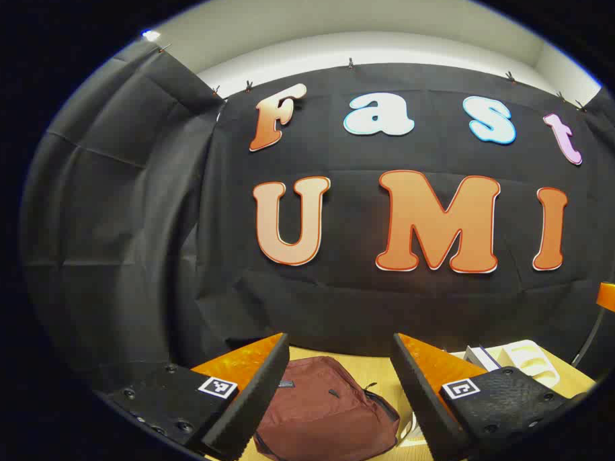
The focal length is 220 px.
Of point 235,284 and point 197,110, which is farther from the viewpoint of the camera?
point 197,110

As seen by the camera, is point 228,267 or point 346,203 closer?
point 346,203

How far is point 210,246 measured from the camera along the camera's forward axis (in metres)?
0.816

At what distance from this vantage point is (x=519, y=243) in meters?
0.423

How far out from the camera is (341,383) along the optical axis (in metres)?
0.408

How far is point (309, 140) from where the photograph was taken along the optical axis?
2.486 ft

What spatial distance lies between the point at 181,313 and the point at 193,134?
3.254 ft

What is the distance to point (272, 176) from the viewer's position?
0.783m

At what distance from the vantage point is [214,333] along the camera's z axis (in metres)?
0.642

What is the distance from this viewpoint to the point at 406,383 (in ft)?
0.240

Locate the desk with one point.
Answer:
[380, 364]

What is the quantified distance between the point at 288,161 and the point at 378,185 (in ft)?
1.171

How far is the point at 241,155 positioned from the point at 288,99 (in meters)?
0.382

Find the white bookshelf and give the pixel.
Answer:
[523,359]

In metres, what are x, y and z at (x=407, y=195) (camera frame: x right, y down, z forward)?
(0.282, -0.115, 0.558)

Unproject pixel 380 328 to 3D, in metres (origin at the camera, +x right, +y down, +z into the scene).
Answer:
(0.228, 0.361, 0.600)

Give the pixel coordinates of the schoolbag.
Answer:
(326,419)

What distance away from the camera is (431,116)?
25.33 inches

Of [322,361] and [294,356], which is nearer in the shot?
[322,361]

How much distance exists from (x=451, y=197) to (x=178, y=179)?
42.37 inches
